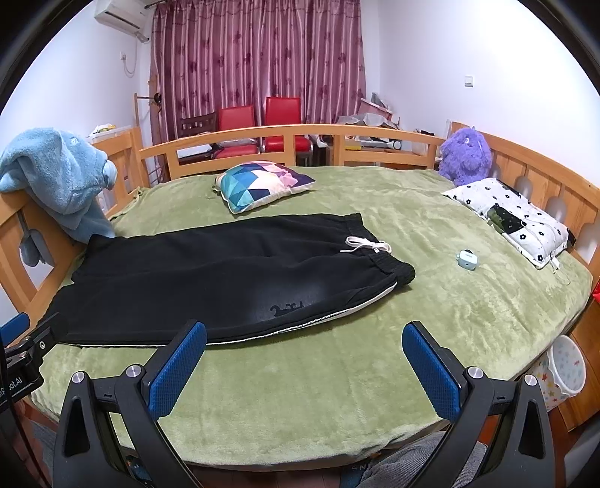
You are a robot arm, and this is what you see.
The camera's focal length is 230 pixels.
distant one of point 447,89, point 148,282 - point 447,89
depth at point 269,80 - 1.883 meters
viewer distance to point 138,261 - 0.537 meters
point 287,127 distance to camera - 1.057 meters
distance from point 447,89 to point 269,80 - 1.714 meters
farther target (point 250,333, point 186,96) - point 186,96
